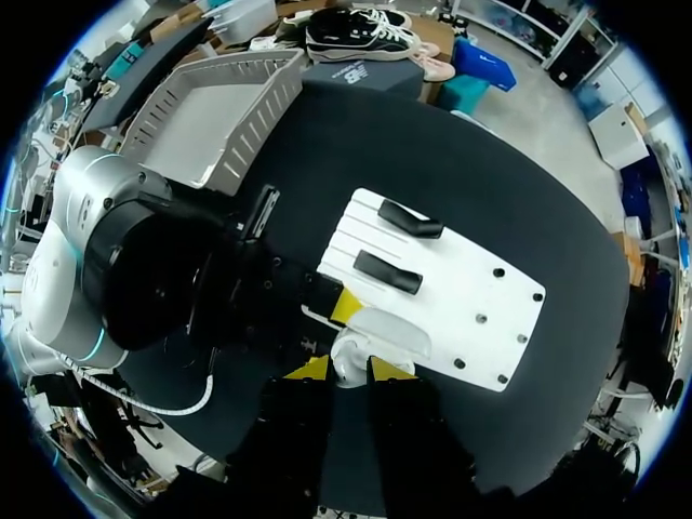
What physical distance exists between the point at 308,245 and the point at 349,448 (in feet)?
0.94

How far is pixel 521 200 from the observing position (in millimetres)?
251

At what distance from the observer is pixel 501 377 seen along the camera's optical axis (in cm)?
23.2

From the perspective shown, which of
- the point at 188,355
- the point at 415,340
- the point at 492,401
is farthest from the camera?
the point at 188,355

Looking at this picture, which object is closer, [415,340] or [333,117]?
[415,340]

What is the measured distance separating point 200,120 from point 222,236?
0.38 metres

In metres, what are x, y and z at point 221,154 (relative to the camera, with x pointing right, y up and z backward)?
(-0.143, 0.130, -0.198)

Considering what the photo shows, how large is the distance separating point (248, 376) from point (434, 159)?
383 millimetres

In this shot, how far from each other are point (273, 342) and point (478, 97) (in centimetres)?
137.9

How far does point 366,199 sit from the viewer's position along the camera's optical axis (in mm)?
255

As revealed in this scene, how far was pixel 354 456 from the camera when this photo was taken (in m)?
0.25

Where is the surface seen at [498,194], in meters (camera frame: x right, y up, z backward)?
(0.204, 0.107, -0.254)

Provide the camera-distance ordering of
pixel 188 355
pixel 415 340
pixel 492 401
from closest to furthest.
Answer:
pixel 415 340 < pixel 492 401 < pixel 188 355

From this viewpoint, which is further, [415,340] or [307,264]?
[307,264]

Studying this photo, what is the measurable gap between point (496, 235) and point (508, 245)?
0.02 metres

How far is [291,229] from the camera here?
10.52 inches

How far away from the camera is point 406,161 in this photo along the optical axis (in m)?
0.26

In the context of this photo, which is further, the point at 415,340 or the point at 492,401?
the point at 492,401

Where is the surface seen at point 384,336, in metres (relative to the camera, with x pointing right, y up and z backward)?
(0.017, -0.033, -0.112)

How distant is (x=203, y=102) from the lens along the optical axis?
11.48 inches

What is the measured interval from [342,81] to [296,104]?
241 mm

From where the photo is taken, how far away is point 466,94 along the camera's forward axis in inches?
27.65

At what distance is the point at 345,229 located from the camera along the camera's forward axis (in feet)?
0.84
